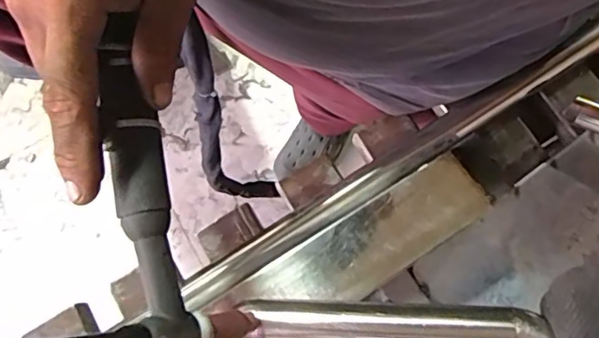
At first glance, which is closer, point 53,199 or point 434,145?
point 434,145

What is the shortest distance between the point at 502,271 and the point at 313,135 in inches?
34.90

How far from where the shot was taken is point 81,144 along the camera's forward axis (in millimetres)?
253

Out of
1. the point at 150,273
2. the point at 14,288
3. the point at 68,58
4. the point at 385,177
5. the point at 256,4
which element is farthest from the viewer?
the point at 14,288

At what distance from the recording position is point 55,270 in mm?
1306

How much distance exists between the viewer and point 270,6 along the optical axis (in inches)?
13.33

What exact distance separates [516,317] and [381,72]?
17.7 cm

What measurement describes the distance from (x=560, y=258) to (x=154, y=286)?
0.317 meters

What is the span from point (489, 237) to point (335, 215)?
0.123 meters

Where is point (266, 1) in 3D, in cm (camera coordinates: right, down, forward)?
(-2.0, -10.3, 33.5)

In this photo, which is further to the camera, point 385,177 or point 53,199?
point 53,199

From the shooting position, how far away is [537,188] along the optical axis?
448mm

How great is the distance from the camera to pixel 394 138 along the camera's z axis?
463 millimetres

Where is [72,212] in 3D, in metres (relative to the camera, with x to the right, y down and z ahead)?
(-0.537, 0.101, 1.341)

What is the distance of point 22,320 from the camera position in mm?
1269

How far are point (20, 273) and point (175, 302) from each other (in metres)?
1.194

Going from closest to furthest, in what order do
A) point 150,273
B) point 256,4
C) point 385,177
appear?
1. point 150,273
2. point 256,4
3. point 385,177

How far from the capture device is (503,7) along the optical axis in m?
0.318

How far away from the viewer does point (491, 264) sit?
440mm

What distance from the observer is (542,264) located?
0.438 metres

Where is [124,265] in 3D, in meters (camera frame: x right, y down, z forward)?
(-0.392, 0.213, 1.283)

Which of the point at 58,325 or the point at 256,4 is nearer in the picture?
the point at 256,4

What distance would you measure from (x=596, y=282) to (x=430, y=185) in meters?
0.123
